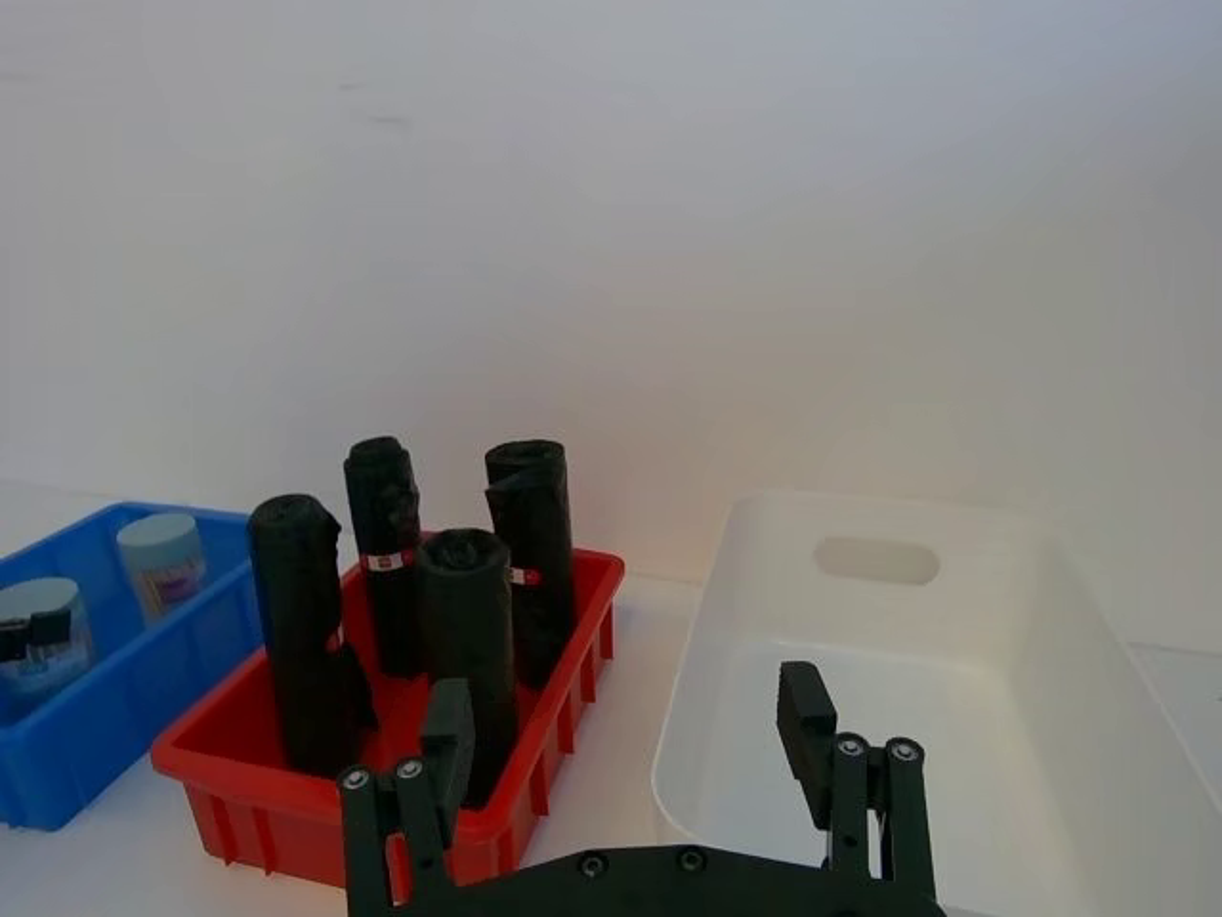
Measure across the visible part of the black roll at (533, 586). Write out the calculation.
True size ~ 15.8 cm
Edges: (523, 443), (540, 686)
Size in pixels = sqrt((540 - 523)**2 + (686 - 443)**2) = 244 px
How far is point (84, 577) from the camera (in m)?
0.563
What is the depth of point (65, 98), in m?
0.611
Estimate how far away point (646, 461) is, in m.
0.591
